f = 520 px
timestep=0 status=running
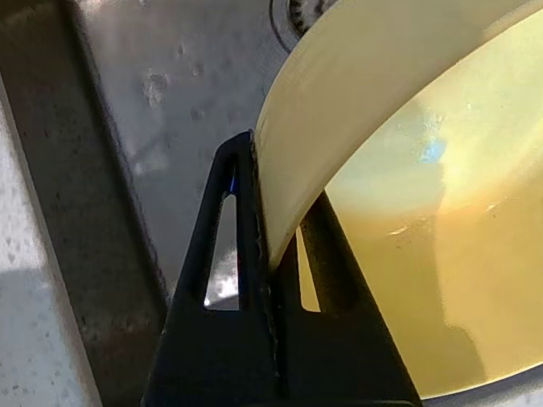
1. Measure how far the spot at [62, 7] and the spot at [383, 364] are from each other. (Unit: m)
0.435 m.
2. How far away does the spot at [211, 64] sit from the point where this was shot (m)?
0.454 m.
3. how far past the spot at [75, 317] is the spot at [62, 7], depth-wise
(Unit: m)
0.172 m.
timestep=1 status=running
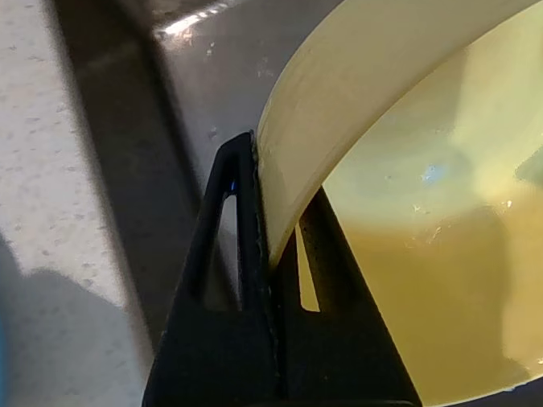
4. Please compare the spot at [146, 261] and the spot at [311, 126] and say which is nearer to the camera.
The spot at [311, 126].
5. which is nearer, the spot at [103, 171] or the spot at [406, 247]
The spot at [406, 247].
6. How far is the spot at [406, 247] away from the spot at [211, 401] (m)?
0.111 m.
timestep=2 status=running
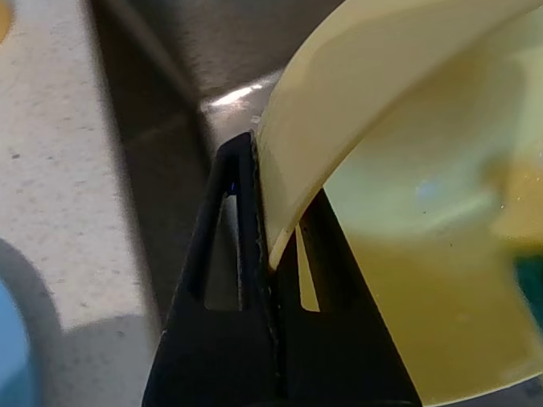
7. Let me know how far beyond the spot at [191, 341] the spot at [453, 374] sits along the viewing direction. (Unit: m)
0.075 m.
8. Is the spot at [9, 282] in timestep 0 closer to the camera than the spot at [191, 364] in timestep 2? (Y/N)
N.
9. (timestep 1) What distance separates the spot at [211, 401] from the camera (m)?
0.072 m.
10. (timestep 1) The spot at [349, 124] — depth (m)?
0.084 m.
